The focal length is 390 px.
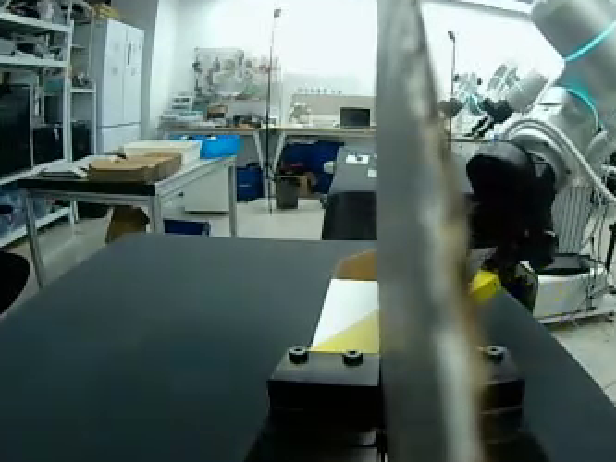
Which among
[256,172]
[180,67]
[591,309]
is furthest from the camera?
[180,67]

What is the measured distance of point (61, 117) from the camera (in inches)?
112.04

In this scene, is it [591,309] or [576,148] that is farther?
[591,309]

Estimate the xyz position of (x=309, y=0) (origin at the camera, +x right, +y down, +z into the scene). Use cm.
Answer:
(-9.7, -292.6, 438.9)

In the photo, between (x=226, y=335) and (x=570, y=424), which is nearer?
(x=570, y=424)

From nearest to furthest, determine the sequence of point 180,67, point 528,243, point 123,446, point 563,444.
point 563,444 < point 123,446 < point 528,243 < point 180,67

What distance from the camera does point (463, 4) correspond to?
13.621 feet

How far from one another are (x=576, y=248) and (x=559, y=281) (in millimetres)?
364

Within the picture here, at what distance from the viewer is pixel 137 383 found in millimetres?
343

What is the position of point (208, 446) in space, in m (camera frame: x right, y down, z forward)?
(-0.089, 0.175, 0.276)

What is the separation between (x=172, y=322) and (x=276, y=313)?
0.13 meters

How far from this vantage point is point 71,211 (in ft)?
10.13

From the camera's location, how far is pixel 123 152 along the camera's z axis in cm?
171.0

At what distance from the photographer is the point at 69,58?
2.74m

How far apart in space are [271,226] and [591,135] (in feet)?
9.93

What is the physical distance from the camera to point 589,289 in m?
1.46

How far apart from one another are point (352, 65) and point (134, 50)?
270.8cm

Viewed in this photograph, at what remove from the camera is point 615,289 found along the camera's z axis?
1.74 metres

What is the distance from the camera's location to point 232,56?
4.54m

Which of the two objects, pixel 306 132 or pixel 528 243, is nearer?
pixel 528 243

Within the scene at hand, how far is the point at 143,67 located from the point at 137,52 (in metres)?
0.24

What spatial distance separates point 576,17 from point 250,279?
1.854 ft

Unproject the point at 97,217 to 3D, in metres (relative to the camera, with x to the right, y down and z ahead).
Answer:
(-2.070, -0.061, 3.392)
